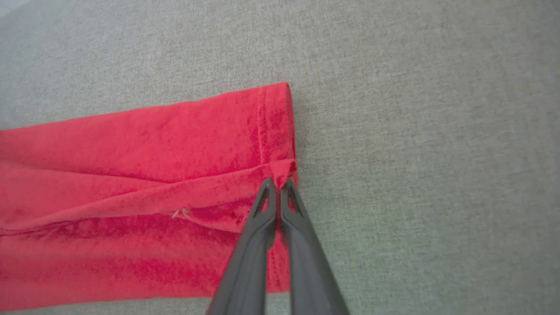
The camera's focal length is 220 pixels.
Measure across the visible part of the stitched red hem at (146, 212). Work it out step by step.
True size ≈ 11.6 cm
Edges: (139, 108), (152, 297)
Size in the image = sqrt((152 - 139)^2 + (297 - 108)^2) = 189 px
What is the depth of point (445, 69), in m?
0.122
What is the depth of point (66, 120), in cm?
15.5
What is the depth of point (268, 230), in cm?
7.3
